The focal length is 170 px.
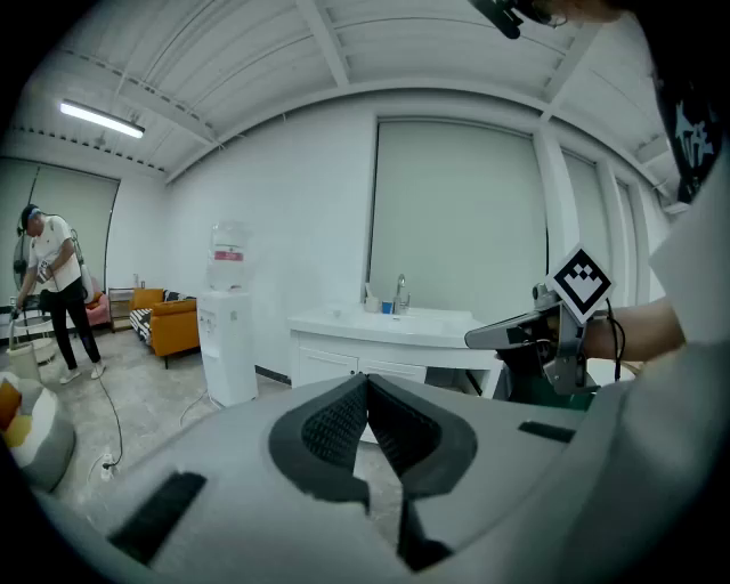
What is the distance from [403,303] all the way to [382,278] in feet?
1.025

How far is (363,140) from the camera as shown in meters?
1.192

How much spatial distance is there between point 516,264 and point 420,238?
819 mm

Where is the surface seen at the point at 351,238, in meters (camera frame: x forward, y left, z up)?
(1.213, 0.098, 0.377)

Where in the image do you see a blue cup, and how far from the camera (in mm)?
(388, 305), 1088 mm

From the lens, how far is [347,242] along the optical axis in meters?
1.222

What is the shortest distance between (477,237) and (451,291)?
47.3 cm

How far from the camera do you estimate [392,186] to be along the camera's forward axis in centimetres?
129.7

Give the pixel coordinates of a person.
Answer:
(51, 291)

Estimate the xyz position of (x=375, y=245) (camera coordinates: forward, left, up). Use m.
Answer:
(1.329, -0.082, 0.357)

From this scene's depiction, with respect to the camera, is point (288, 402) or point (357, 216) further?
point (357, 216)

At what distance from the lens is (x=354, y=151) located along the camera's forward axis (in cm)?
121.0

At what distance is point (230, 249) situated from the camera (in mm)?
951

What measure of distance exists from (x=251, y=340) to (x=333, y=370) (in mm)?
789

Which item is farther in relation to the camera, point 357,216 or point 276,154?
point 276,154

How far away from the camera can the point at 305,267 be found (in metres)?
1.299

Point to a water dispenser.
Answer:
(228, 331)

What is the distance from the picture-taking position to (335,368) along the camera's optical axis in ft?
2.460

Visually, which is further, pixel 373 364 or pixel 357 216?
pixel 357 216

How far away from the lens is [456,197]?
1.189 m
